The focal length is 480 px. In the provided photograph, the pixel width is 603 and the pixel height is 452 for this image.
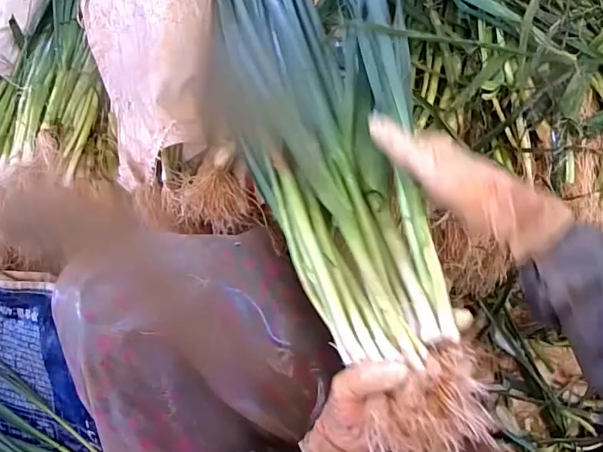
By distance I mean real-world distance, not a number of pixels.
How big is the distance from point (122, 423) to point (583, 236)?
39.3 cm

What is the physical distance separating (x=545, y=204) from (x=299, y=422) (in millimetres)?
273

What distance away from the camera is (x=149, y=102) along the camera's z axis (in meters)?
0.527

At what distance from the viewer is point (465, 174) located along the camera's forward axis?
36.0 centimetres

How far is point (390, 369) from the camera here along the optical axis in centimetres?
32.6

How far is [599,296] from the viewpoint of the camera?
0.304 m

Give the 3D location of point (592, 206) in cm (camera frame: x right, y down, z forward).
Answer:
(34.5, -1.5, 49.4)

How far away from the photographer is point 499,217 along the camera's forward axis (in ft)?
1.168

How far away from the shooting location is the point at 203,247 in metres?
0.408

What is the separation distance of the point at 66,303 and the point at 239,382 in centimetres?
15.8

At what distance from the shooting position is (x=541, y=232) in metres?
0.340

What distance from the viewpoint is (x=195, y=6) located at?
587mm

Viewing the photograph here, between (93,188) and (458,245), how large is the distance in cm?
49.9

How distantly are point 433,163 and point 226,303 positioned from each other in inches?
7.97

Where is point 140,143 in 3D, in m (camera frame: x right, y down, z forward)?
(-0.196, -0.094, 0.546)

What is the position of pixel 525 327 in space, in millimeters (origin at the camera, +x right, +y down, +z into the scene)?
(377, 186, 747)

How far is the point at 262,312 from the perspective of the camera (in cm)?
40.0
